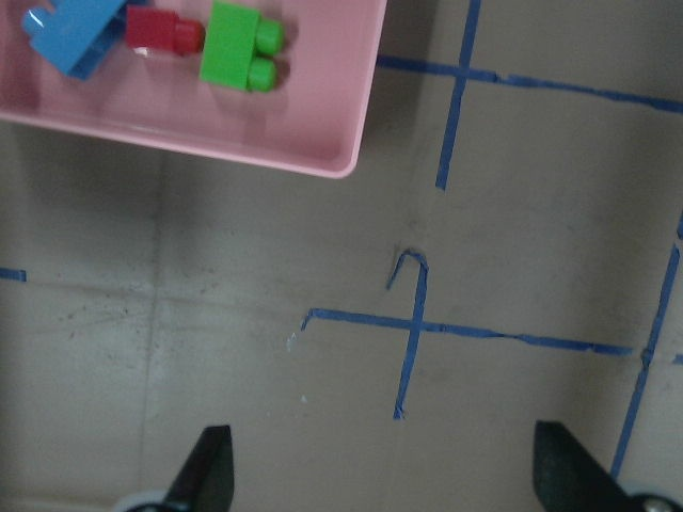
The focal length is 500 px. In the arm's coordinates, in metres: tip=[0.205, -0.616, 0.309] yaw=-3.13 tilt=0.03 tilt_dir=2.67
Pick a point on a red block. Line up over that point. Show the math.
Red block: pixel (157, 29)
Where the gripper would land: (348, 275)
Error right in the image ≈ -0.148 m
Error up in the image ≈ 0.211 m
Image right, in the arm's axes = (cos(yaw), sin(yaw)) = (cos(-3.13), sin(-3.13)) = (-1.000, -0.012)
Image up, in the arm's axes = (-sin(yaw), cos(yaw)) = (0.012, -1.000)
Move = error right × image right + error up × image up = -0.148 × (-1.000, -0.012) + 0.211 × (0.012, -1.000) = (0.151, -0.209) m
Target = tip + move = (0.205, -0.616) + (0.151, -0.209) = (0.356, -0.825) m
Length of the move = √(0.151² + (-0.209)²) = 0.258 m
Lined up already (within 0.02 m)? 0.258 ≥ 0.02, so no
